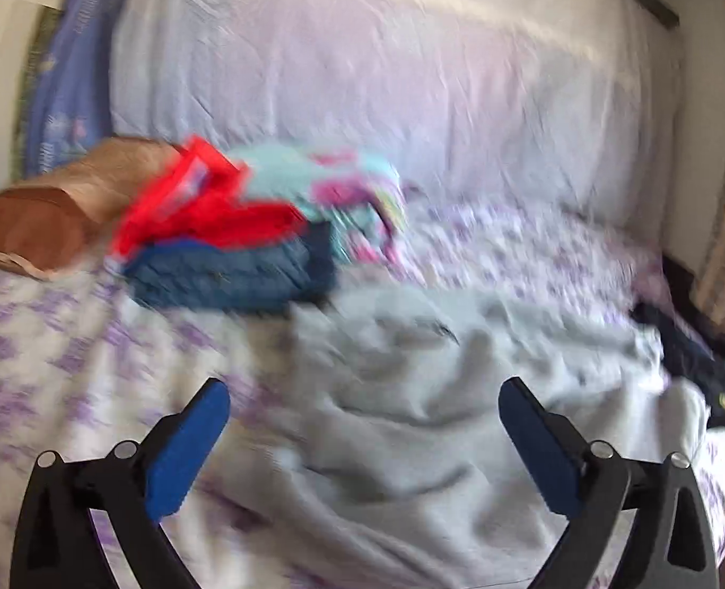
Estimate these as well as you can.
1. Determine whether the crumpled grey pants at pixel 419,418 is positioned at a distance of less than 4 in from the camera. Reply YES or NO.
NO.
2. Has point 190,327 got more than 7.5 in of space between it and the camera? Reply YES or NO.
YES.
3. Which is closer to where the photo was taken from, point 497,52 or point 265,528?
Point 265,528.
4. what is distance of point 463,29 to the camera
Approximately 24.6 in.
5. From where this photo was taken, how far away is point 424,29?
Approximately 24.7 in.
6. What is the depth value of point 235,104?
Approximately 27.6 in.
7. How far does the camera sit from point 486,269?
Approximately 26.2 in.
